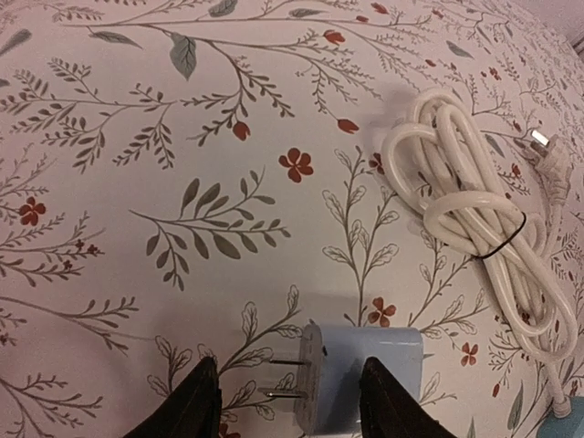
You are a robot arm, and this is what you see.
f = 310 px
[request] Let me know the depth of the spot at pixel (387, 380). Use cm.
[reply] 7.6
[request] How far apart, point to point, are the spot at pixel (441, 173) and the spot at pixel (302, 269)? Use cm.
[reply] 8.3
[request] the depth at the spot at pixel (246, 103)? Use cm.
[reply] 15.0
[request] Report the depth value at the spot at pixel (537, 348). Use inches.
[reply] 5.6
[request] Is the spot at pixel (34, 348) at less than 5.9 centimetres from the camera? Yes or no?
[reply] No.
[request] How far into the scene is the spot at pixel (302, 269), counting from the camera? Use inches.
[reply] 5.1
